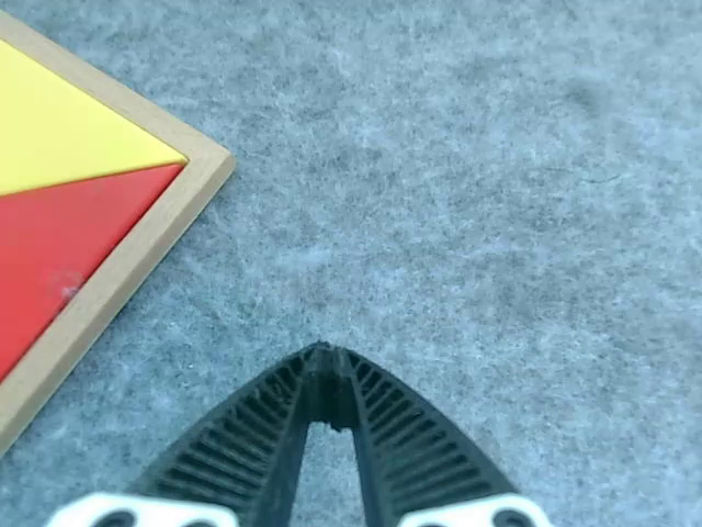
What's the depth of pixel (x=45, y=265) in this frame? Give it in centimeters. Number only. 15.0
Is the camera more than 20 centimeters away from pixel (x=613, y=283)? Nope
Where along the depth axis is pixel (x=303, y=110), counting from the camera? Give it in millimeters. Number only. 176
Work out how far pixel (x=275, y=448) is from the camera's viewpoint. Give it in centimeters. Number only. 9.2
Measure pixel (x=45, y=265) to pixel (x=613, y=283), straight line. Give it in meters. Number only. 0.175
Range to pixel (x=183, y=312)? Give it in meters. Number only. 0.156
